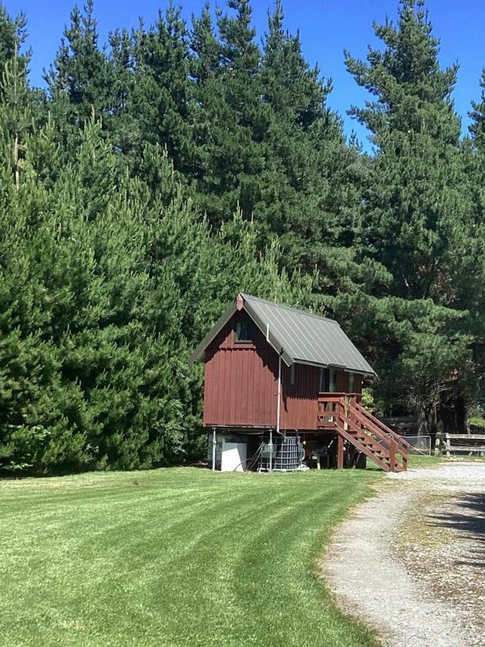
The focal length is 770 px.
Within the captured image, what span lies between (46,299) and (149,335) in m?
4.82

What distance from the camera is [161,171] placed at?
36073mm

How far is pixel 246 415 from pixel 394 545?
579 inches

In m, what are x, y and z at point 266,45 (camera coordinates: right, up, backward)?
(1.53, 16.80, -47.68)

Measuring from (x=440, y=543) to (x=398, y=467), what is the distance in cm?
1402

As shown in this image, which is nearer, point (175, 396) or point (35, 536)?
point (35, 536)

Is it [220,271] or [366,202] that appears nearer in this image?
[220,271]

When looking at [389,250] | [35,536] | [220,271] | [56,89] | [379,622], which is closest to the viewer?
[379,622]

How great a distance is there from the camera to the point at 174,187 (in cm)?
3627

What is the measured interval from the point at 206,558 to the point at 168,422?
16782mm

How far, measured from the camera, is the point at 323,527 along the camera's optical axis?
38.3ft

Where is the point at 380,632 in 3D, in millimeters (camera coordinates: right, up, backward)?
(1164, -2604, -6307)

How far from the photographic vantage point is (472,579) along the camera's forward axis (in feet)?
27.2

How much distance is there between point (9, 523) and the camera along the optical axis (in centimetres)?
1124

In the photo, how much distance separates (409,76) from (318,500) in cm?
3619

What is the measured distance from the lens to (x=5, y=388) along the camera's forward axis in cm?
1947

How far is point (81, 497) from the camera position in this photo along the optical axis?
14.6 meters

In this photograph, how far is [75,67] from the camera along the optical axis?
4443cm

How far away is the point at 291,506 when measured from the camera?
13.8 meters

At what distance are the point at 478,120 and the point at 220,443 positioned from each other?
2895 cm

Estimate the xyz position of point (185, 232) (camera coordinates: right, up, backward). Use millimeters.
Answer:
(-1966, 3193, -27774)

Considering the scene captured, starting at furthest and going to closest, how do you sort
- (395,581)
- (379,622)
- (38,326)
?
(38,326)
(395,581)
(379,622)

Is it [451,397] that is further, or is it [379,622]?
[451,397]
